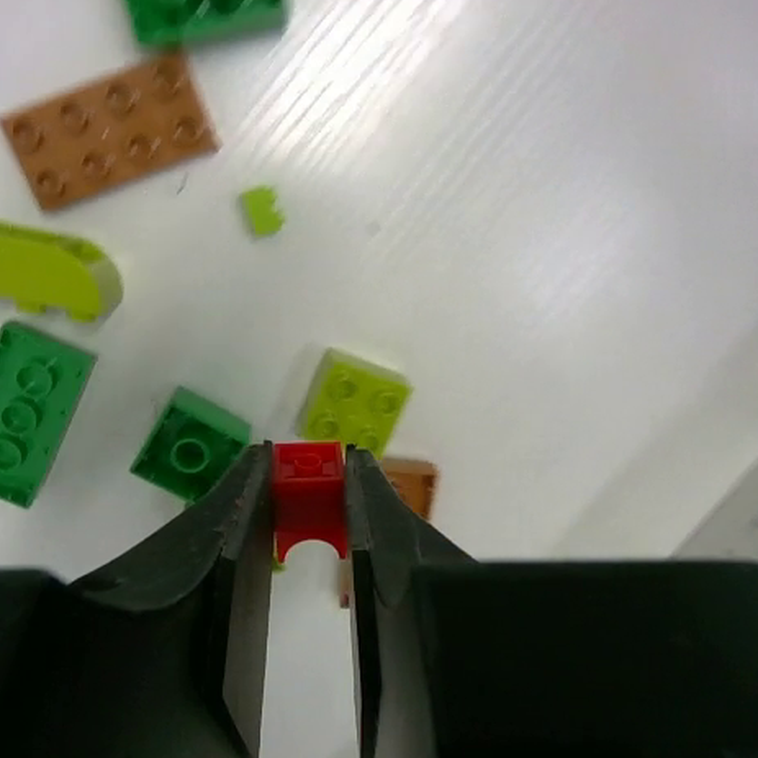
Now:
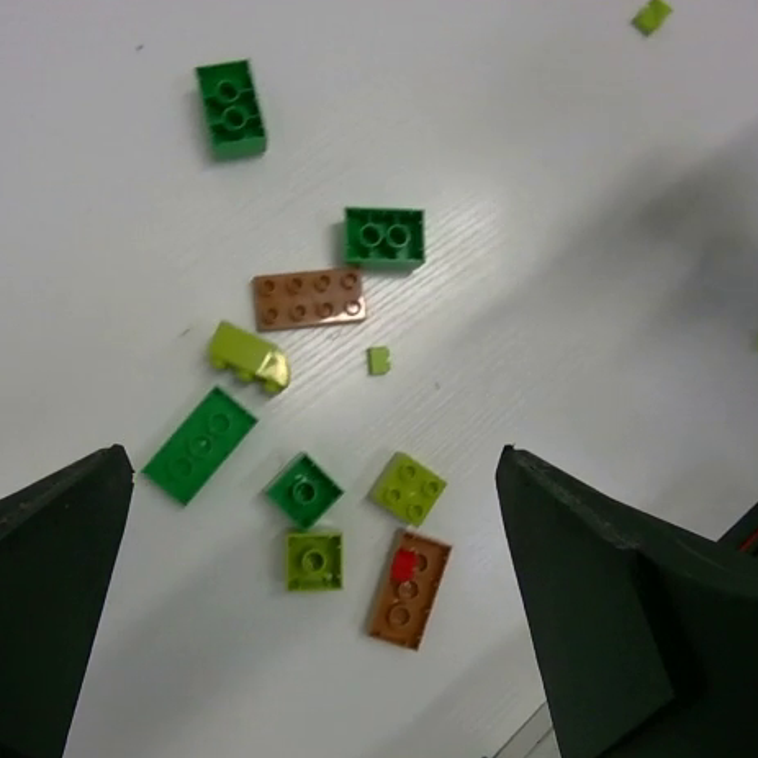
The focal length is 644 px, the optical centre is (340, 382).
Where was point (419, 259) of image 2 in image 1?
[279, 1]
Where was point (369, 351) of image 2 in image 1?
[240, 200]
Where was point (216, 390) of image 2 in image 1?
[10, 330]
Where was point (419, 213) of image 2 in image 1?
out of view
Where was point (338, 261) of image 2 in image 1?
[136, 43]
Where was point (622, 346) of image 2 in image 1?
[694, 72]
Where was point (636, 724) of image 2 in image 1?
on the gripper
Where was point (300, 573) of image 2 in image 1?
hidden
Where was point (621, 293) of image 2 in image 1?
out of view
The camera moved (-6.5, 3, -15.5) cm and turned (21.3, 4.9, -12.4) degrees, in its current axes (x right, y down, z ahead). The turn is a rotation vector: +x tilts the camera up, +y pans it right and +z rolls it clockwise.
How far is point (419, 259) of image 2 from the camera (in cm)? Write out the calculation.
Match in image 1: (279, 1)
Lens distortion: small
Corrected for the turn = (279, 1) rotated by (-21.3, -4.9, 12.4) degrees = (284, 265)
Shift in x = 284 - 419 = -135 px
Pixels from centre = 284 - 340 = -56 px
Depth = (focal length * move right - pixels from centre * move ahead) / shift = (644 * (-6.5) - (-56) * (-15.5)) / (-135) = (-4186 - 868) / (-135) = -5054 / (-135) = 37.4 cm
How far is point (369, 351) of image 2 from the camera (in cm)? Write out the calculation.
Match in image 1: (240, 200)
Lens distortion: small
Corrected for the turn = (240, 200) rotated by (-21.3, -4.9, 12.4) degrees = (203, 419)
Shift in x = 203 - 369 = -166 px
Pixels from centre = 203 - 340 = -137 px
Depth = (focal length * move right - pixels from centre * move ahead) / shift = (644 * (-6.5) - (-137) * (-15.5)) / (-166) = (-4186 - 2123.5) / (-166) = -6309.5 / (-166) = 38.0 cm
